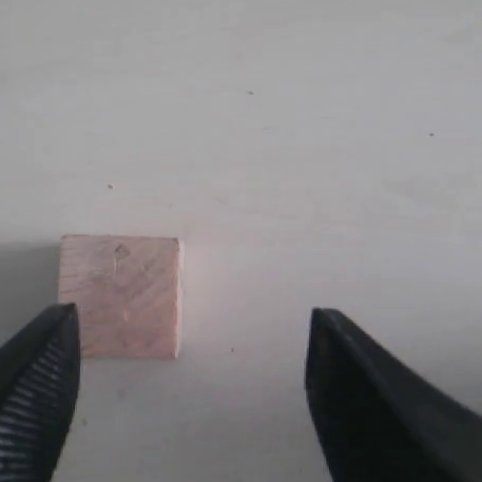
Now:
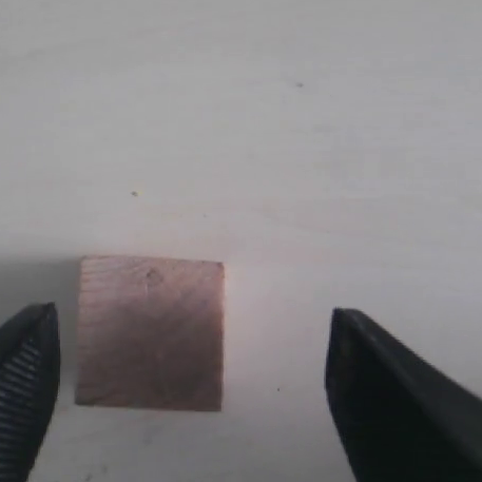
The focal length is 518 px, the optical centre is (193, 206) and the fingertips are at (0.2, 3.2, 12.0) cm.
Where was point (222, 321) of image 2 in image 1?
[176, 284]
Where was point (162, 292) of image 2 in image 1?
[128, 264]
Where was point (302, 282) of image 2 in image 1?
[249, 257]
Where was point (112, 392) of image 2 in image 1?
[86, 346]
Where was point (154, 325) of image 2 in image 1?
[121, 290]
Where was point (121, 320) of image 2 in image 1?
[94, 287]
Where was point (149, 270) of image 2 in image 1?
[117, 246]
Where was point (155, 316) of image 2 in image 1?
[122, 283]
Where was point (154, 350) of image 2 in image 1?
[121, 311]
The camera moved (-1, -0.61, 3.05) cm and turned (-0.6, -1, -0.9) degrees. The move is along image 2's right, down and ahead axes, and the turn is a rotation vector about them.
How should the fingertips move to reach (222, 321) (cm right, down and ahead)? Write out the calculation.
Match in image 1: (176, 284)
Lens distortion: small
With the camera's turn undone = (176, 284) rotated by (0.6, 1, 0.9) degrees = (184, 278)
Parallax in y = 278 − 321 = -43 px
Pixels from centre = 278 − 206 = 72 px
Depth = (focal length × move down − pixels from centre × move ahead) ÷ parallax = (518 × (-0.61) − 72 × 3.05) ÷ (-43) = (-315.98 − 219.6) ÷ (-43) = -535.58 ÷ (-43) = 12.5 cm
Right of the camera = (x − centre x) × depth ÷ focal length = (222 − 193) × 12.5 ÷ 518 = 0.7 cm
Down from the camera = (y − centre y) × depth ÷ focal length = (321 − 206) × 12.5 ÷ 518 = 2.8 cm
From the fingertips = (right, down, depth) − fingertips = (0.7, 2.8, 12.5) − (0.2, 3.2, 12.0) = (0.5, -0.4, 0.5) cm
Is that point where the fingertips would close? maybe
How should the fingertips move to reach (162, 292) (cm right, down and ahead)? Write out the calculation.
Match in image 1: (128, 264)
Lens distortion: small
With the camera's turn undone = (128, 264) rotated by (0.6, 1, 0.9) degrees = (136, 257)
Parallax in y = 257 − 292 = -35 px
Pixels from centre = 257 − 206 = 51 px
Depth = (focal length × move down − pixels from centre × move ahead) ÷ parallax = (518 × (-0.61) − 51 × 3.05) ÷ (-35) = (-315.98 − 155.55) ÷ (-35) = -471.53 ÷ (-35) = 13.5 cm
Right of the camera = (x − centre x) × depth ÷ focal length = (162 − 193) × 13.5 ÷ 518 = -0.8 cm
Down from the camera = (y − centre y) × depth ÷ focal length = (292 − 206) × 13.5 ÷ 518 = 2.2 cm
From the fingertips = (right, down, depth) − fingertips = (-0.8, 2.2, 13.5) − (0.2, 3.2, 12.0) = (-1.0, -1.0, 1.5) cm
Is that point where the fingertips would close? no
